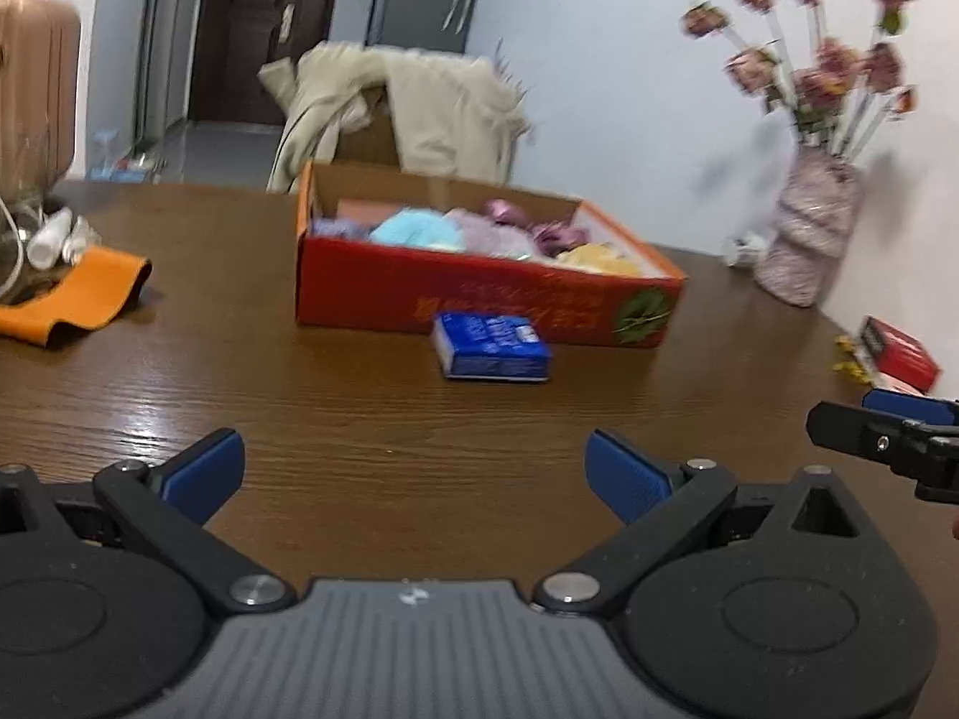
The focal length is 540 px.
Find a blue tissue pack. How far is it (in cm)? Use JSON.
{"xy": [491, 348], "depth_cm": 36.0}
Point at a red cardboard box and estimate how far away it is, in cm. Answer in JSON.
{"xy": [477, 297], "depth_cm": 39.5}
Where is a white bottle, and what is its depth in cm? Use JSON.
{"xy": [49, 243], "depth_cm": 37.4}
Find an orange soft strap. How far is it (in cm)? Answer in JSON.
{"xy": [75, 300], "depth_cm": 33.6}
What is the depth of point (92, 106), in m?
2.266
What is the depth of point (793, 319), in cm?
62.0
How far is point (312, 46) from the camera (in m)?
4.216
